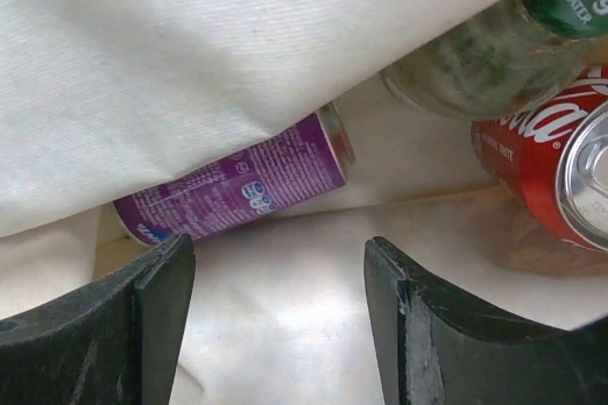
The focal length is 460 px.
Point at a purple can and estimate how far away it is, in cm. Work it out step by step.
Location: (235, 186)
Opposite edges: (133, 236), (345, 141)
Size in pixels = √((345 - 133)² + (236 - 141)²) = 232 px
True size ≈ 11.2 cm
Depth = focal length · true size / size in pixels = 460 · 11.2 / 232 = 22.2 cm
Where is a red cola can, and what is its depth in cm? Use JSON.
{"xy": [591, 162], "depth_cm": 14.6}
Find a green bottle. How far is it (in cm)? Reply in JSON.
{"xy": [509, 35], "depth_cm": 12.3}
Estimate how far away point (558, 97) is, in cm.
15.4
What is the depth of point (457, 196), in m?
0.254
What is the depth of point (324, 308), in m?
0.225
